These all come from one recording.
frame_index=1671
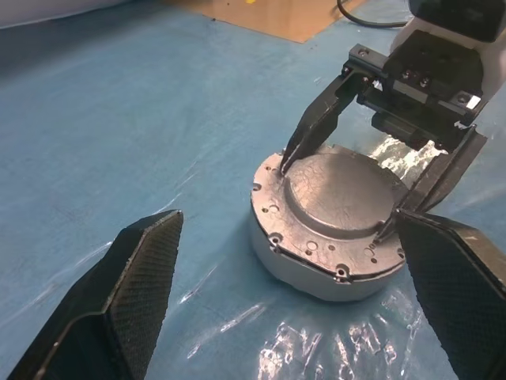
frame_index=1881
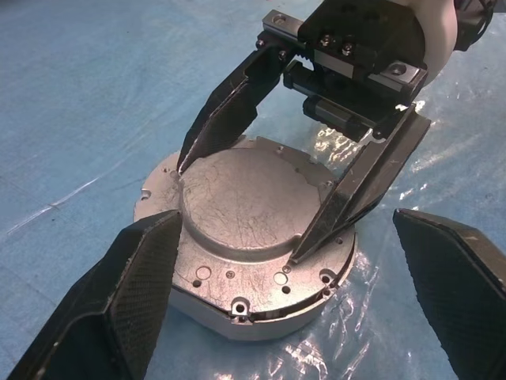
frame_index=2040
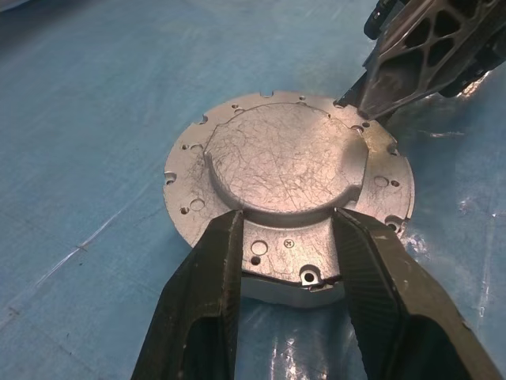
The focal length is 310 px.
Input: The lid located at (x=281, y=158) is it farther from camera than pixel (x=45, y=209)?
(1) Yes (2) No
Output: 2
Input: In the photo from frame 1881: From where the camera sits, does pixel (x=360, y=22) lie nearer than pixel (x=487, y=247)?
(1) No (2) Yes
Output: 1
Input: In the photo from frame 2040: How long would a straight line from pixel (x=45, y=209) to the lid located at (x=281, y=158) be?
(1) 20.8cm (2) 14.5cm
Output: 2
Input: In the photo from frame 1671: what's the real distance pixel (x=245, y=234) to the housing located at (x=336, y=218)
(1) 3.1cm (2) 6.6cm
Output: 2
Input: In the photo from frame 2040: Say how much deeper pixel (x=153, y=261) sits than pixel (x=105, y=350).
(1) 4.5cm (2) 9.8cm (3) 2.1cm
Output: 3
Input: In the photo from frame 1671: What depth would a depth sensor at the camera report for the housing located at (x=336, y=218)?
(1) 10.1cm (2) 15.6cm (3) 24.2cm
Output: 2
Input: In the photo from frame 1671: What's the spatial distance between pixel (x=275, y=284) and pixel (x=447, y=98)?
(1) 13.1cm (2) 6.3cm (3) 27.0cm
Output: 1
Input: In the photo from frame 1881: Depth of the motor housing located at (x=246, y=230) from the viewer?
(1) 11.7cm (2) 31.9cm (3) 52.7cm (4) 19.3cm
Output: 1
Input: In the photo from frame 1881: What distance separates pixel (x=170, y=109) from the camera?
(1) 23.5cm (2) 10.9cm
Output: 1
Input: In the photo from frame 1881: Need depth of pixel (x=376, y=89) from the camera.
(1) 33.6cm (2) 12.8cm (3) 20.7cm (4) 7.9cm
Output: 2
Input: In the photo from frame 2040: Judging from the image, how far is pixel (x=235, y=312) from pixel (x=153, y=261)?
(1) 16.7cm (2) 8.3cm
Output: 2
